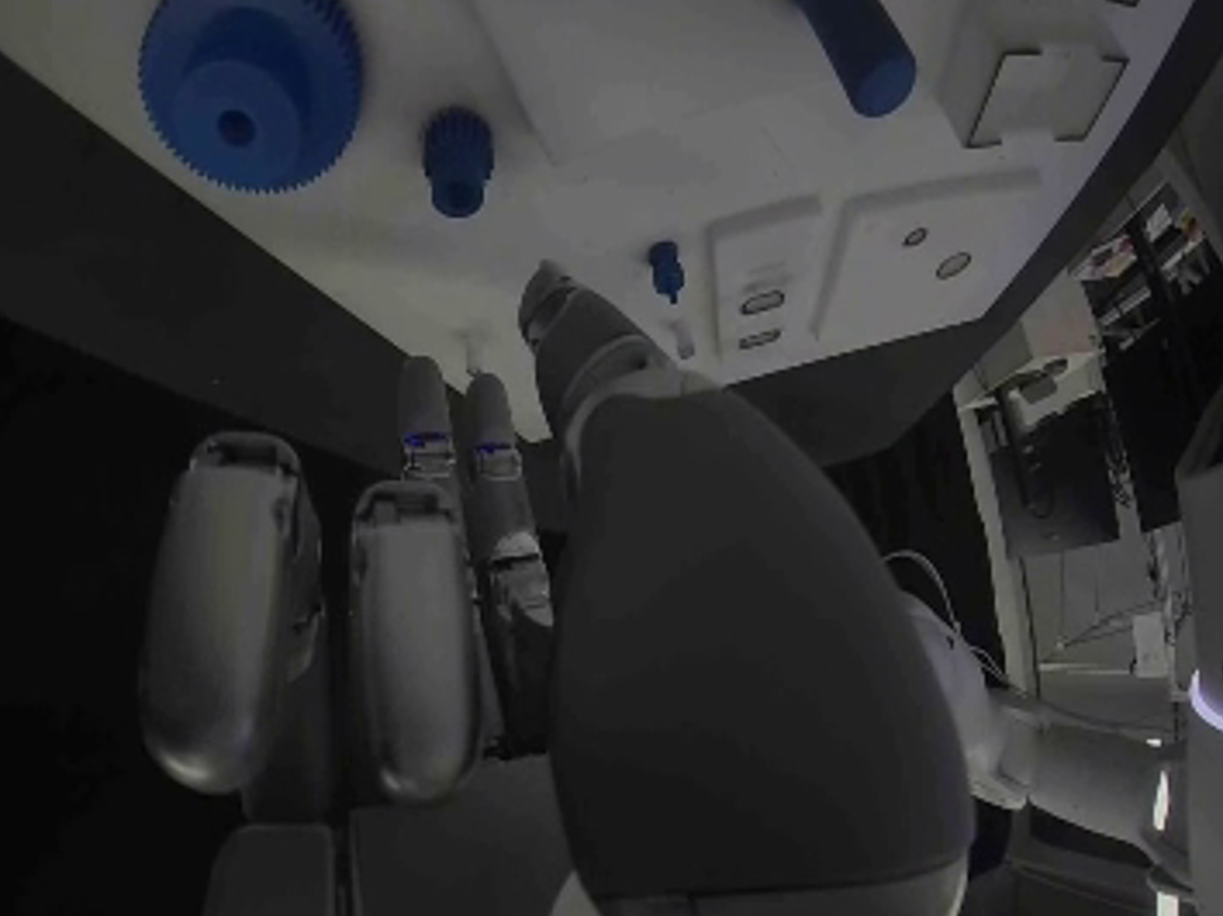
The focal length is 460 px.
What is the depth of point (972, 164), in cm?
14.7
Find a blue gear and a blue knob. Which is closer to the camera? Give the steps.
Blue gear: pixel (457, 143), depth ≈ 11.9 cm
Blue knob: pixel (855, 29), depth ≈ 6.9 cm
Comparison: 6.9 < 11.9
Answer: blue knob
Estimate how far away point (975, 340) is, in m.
0.321
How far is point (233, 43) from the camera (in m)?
0.069
